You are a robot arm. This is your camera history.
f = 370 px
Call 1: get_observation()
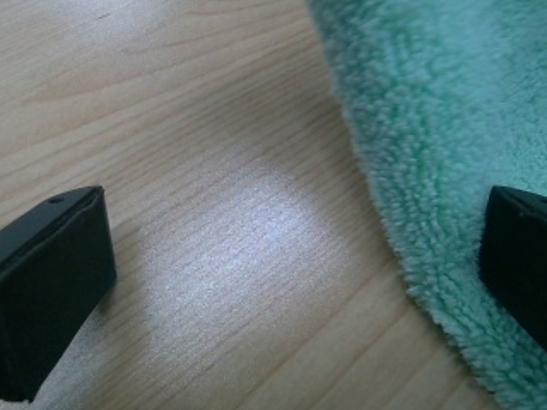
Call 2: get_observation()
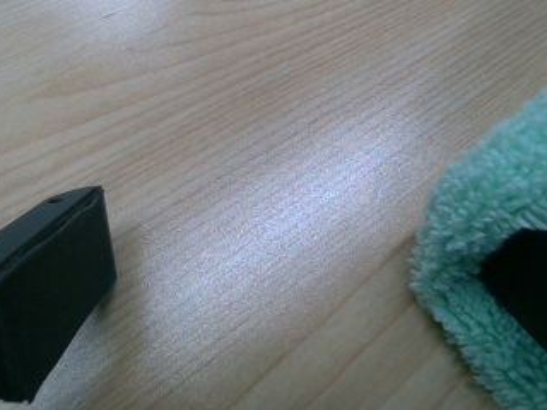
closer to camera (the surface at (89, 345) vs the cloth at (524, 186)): The cloth at (524, 186)
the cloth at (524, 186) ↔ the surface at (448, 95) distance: 67 millimetres
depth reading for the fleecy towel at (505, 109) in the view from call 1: 100 millimetres
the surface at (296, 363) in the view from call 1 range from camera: 88 millimetres
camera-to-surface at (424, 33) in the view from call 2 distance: 129 millimetres
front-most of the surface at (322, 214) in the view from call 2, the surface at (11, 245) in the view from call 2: The surface at (11, 245) in the view from call 2
